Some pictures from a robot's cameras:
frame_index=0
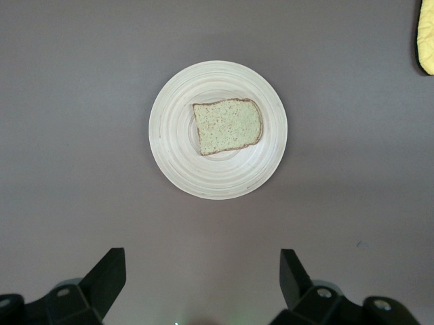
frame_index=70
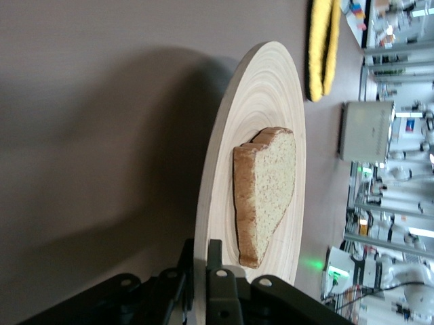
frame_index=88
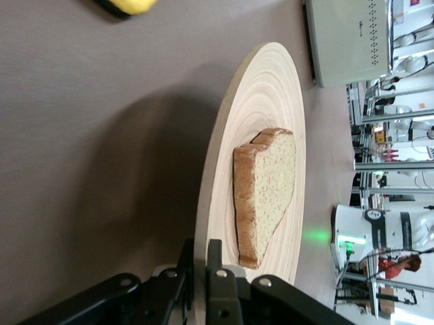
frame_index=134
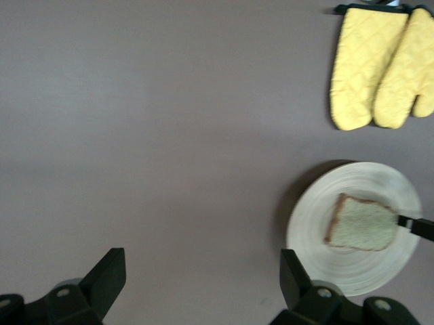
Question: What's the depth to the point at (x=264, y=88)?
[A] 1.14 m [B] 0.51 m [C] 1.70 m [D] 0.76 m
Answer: B

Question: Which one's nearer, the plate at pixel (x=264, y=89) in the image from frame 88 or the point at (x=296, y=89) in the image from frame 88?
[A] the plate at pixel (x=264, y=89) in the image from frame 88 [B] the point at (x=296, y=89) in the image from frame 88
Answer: A

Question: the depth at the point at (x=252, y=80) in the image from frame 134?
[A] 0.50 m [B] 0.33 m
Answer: A

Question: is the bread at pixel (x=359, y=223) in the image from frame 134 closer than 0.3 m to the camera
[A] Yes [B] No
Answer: B

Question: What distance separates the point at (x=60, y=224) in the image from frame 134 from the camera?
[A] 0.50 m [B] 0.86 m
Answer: A

